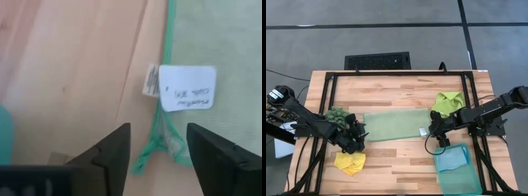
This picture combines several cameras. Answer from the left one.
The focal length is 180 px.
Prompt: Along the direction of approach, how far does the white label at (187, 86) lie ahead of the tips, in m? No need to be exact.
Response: 0.05

